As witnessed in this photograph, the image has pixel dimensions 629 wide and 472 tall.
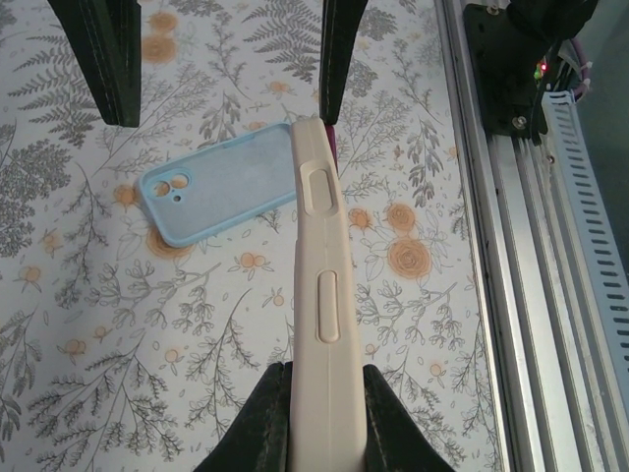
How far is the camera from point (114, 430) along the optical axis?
0.936ft

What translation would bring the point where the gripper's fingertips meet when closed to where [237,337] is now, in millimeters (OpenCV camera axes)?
(-61, 43, 229)

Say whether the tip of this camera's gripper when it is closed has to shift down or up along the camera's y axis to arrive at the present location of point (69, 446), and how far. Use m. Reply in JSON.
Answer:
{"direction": "down", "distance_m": 0.104}

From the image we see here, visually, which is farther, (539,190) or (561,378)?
(539,190)

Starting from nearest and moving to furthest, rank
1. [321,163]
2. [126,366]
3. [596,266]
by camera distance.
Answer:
1. [321,163]
2. [126,366]
3. [596,266]

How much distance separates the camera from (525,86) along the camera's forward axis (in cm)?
46.7

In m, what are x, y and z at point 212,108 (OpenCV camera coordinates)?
(-0.099, -0.124, 0.412)

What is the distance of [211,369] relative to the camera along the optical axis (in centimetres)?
31.2

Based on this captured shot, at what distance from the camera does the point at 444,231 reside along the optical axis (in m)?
0.394

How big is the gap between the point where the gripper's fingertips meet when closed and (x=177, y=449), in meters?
0.240

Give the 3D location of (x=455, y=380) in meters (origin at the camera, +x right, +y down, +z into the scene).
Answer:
(0.112, 0.114, 0.337)

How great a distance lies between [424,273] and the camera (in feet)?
1.222

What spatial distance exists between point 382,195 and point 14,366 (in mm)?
320

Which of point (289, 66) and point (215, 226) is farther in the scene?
point (289, 66)

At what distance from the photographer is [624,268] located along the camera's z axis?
1.319 ft

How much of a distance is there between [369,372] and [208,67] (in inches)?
16.58

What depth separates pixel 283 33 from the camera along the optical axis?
47.2 cm

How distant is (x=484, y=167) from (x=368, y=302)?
0.193 meters

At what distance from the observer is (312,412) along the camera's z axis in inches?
2.78

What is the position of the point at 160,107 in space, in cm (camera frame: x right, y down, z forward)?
(-14.7, -12.2, 40.4)

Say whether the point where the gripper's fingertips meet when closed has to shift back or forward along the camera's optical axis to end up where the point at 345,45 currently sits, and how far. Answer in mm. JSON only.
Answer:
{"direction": "forward", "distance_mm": 41}

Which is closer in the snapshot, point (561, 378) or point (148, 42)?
point (561, 378)

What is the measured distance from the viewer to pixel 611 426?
33.5 centimetres

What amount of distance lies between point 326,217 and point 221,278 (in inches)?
10.00

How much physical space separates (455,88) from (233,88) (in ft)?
0.810

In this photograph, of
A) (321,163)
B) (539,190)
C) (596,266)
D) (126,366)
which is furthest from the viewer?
(539,190)

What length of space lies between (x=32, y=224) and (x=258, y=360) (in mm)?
210
